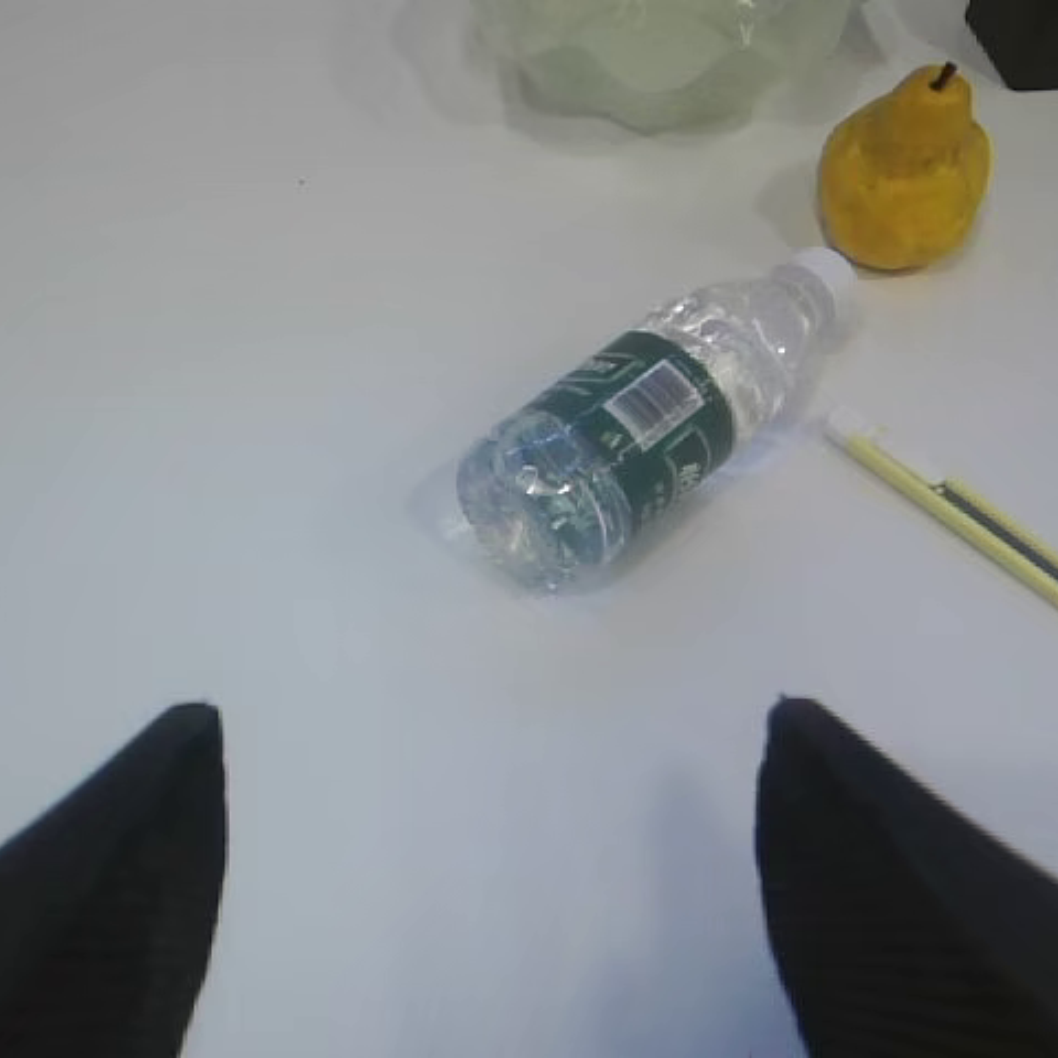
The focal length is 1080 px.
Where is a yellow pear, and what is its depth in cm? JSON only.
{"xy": [902, 177], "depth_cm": 43.5}
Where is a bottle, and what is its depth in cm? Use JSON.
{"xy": [613, 441], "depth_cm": 34.8}
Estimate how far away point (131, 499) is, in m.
0.41
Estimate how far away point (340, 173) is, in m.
0.52
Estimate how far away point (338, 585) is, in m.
0.38
